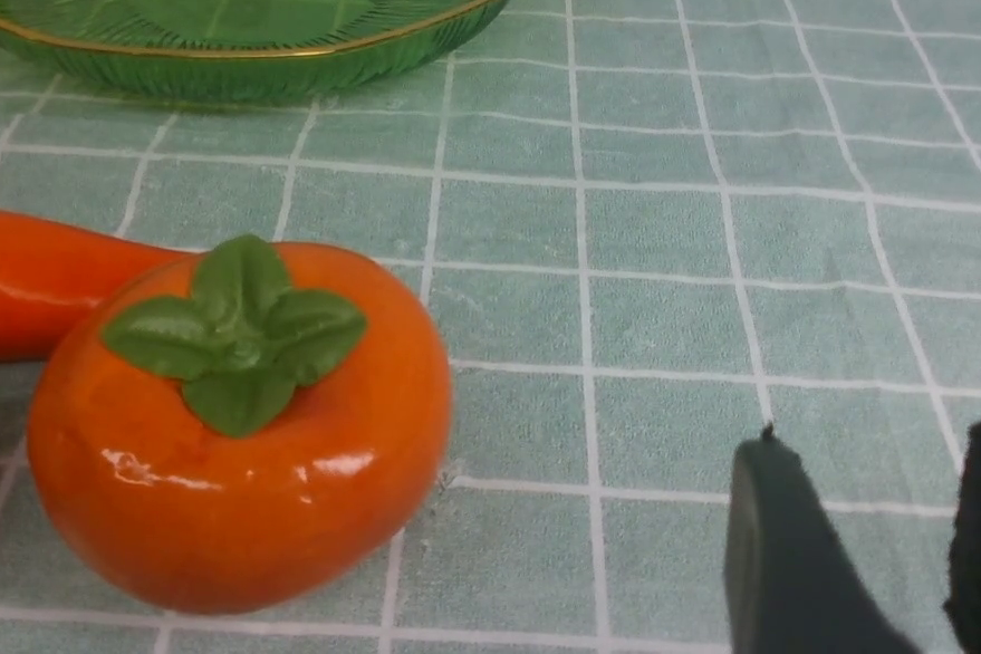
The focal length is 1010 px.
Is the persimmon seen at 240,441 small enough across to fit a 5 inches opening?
yes

